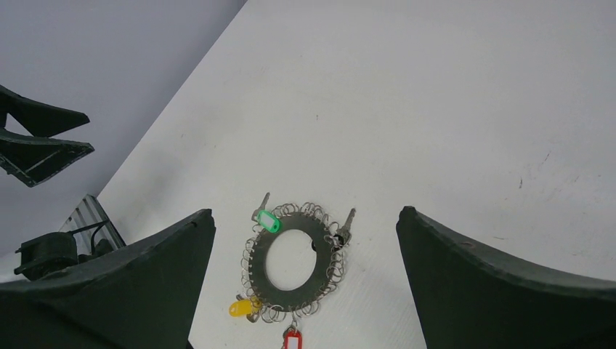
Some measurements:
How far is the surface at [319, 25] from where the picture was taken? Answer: 671 millimetres
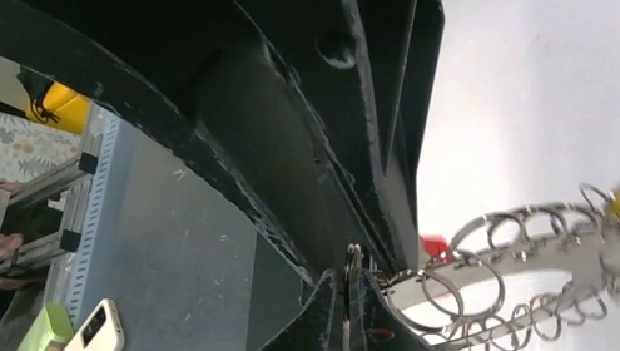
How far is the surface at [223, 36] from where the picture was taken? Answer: 119 millimetres
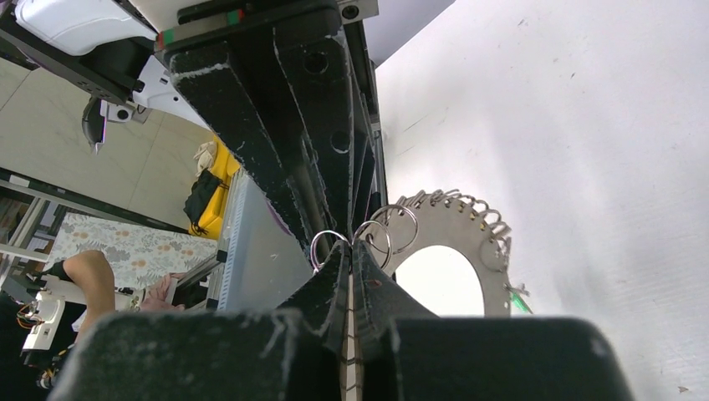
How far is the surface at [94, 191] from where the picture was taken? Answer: 2343 millimetres
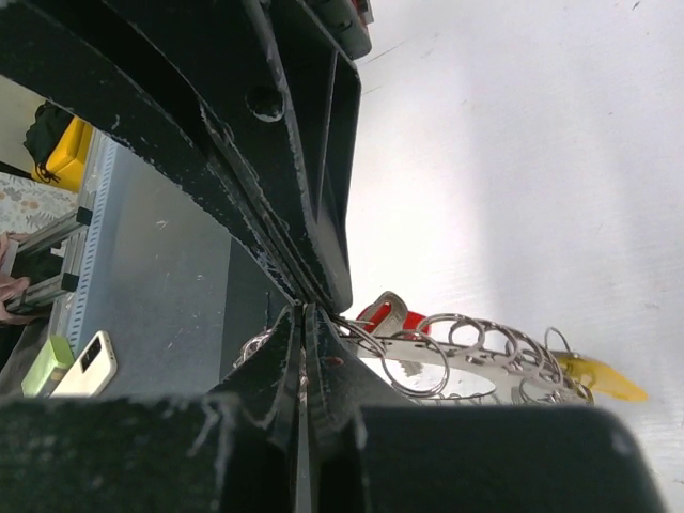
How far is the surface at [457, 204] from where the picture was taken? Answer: 390 millimetres
